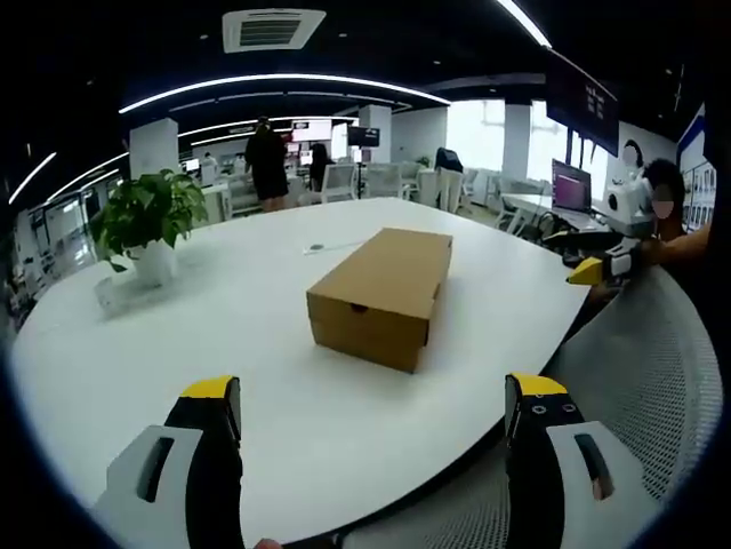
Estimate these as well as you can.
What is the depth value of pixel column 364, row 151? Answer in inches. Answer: about 154.4 in
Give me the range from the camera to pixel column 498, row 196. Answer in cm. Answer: about 434.6 cm
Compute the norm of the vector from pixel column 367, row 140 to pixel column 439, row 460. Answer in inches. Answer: about 168.7 in
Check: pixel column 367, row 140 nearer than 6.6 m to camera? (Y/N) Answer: Y
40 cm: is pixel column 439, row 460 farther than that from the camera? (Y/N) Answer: N
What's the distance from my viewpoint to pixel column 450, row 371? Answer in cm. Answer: about 29.3 cm
